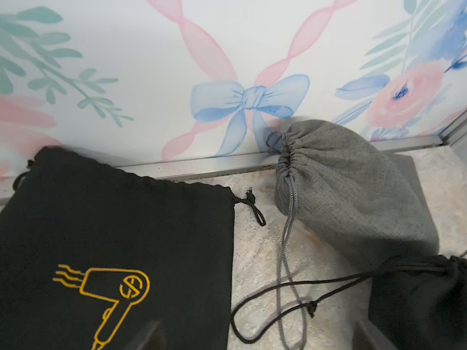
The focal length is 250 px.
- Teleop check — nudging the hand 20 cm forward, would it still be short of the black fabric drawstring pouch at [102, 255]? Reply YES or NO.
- NO
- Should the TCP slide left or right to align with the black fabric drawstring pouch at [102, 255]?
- left
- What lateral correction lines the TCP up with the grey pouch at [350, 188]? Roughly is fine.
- right: 9 cm
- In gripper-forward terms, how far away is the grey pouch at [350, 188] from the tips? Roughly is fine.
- 16 cm
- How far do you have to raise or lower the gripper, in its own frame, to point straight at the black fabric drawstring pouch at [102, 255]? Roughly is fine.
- down: 6 cm
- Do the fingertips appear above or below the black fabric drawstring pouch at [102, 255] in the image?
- below
